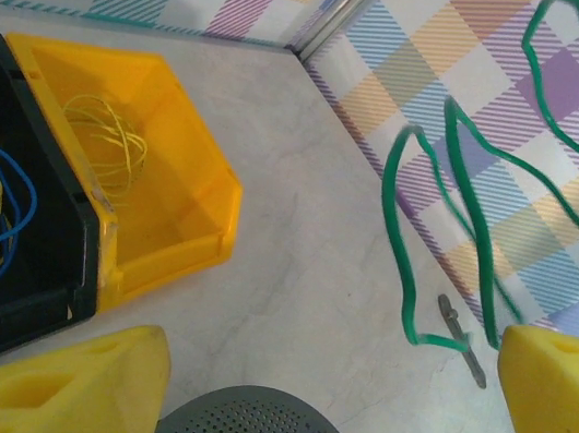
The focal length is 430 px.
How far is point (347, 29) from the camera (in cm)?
79.8
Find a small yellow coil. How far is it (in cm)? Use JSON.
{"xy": [110, 139], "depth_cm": 33.2}
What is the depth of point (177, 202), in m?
0.370
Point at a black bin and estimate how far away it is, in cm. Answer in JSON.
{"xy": [42, 274], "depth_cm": 26.1}
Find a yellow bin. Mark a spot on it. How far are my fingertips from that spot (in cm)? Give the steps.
Where the fingertips would meet: at (333, 350), depth: about 9.3 cm
Yellow bin: at (163, 220), depth: about 36.6 cm
Forward = object depth - fingertip depth = 36.6 - 9.3 = 27.3 cm
Right of the fingertips: about -14.3 cm
Down from the fingertips: about -0.7 cm
Straight-line distance = sqrt(forward^2 + right^2 + down^2) = sqrt(27.3^2 + (-14.3)^2 + (-0.7)^2) = 30.8 cm
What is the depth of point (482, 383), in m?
0.596
